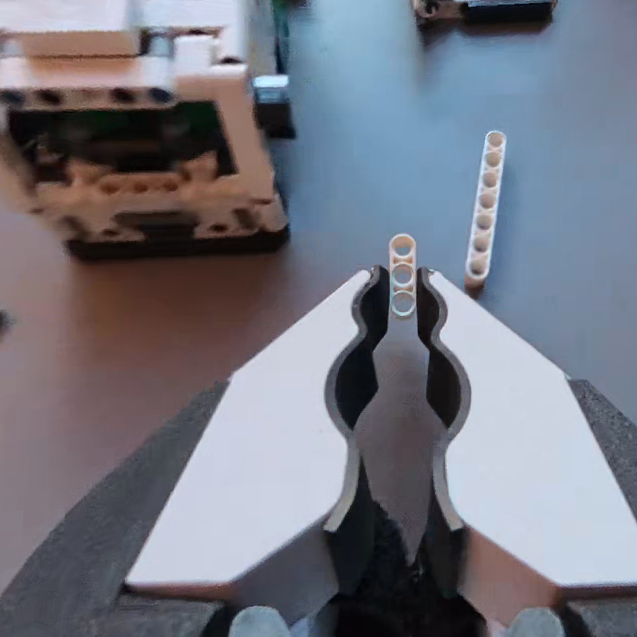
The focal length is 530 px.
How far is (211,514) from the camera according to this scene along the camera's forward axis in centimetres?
7.5

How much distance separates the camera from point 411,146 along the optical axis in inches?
7.41

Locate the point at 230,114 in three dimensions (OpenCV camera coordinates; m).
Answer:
(-0.019, -0.048, 0.133)

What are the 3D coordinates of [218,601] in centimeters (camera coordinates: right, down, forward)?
(-1.1, 3.3, 6.5)

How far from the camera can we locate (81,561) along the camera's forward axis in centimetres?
7.1

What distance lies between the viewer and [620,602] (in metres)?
0.057

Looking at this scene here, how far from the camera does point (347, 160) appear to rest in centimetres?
18.9

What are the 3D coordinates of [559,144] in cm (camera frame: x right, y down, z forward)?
(8.8, -6.3, 18.1)

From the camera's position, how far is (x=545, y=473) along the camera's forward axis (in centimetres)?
7.3

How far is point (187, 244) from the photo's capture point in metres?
0.178

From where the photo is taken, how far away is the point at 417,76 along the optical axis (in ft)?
0.647

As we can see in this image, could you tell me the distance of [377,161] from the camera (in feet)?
0.616
